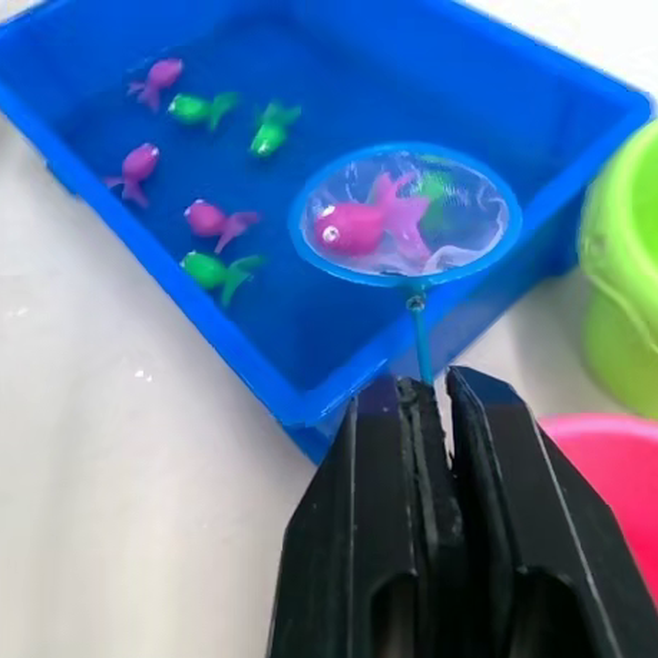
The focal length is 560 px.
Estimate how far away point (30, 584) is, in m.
0.237
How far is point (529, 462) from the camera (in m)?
0.066
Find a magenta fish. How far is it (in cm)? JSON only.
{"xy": [141, 164], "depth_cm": 31.7}
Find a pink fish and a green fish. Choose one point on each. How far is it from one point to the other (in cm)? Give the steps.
Pink fish: pixel (165, 72), depth ≈ 34.7 cm
Green fish: pixel (191, 111), depth ≈ 33.4 cm
Difference across the image ≈ 3.7 cm
Depth difference = 34.7 - 33.4 = 1.3 cm
Distance = sqrt(difference across the image^2 + depth difference^2) = sqrt(3.7^2 + 1.3^2) = 3.9 cm
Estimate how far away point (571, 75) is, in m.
0.242
